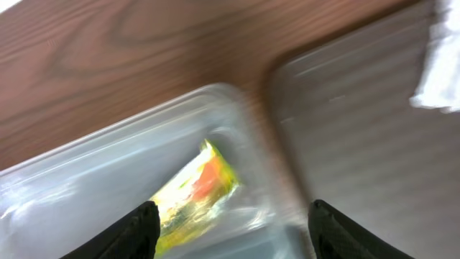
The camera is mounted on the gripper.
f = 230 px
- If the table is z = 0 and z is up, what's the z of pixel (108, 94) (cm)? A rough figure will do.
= 0
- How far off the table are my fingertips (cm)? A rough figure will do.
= 14
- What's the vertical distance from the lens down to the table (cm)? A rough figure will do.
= 23
